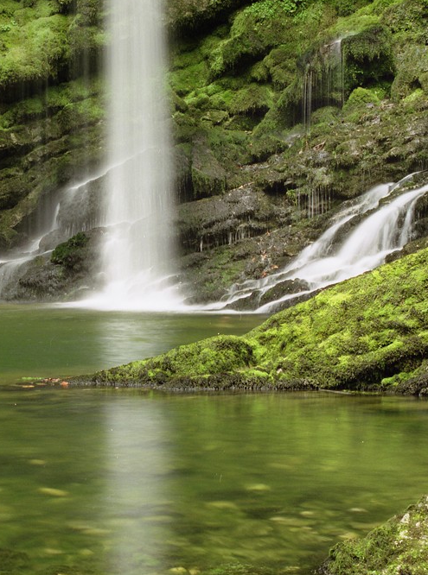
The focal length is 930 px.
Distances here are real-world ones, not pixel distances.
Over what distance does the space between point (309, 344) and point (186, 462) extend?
2.50 metres

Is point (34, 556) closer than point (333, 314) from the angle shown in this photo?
Yes

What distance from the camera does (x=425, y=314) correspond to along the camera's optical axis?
6641 mm

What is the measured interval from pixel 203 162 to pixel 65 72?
792 cm

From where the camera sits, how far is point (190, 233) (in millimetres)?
18707

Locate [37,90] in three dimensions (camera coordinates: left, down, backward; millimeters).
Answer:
(5101, -5715, -26726)

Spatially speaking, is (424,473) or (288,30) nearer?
(424,473)

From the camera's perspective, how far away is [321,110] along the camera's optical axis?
21656mm

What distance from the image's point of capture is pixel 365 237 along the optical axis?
1553cm

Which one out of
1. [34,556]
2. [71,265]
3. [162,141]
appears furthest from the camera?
[162,141]

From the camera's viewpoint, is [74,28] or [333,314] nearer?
[333,314]

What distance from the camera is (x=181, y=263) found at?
18.2m

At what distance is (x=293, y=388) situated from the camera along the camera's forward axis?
683 cm

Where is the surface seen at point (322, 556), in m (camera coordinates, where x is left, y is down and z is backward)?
(-0.39, 0.96, -3.37)

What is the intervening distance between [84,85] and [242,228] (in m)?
10.3

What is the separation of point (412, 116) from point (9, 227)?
34.4 ft

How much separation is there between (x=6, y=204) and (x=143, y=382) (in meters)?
18.1

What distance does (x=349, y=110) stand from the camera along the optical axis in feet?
69.1

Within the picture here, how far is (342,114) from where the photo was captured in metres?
21.1

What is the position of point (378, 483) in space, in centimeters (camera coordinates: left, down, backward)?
(-76, 90, -431)

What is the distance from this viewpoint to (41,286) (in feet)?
62.3

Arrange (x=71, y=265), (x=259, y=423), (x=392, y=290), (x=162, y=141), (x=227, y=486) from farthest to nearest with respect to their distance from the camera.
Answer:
1. (x=162, y=141)
2. (x=71, y=265)
3. (x=392, y=290)
4. (x=259, y=423)
5. (x=227, y=486)

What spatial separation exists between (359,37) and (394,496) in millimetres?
19086
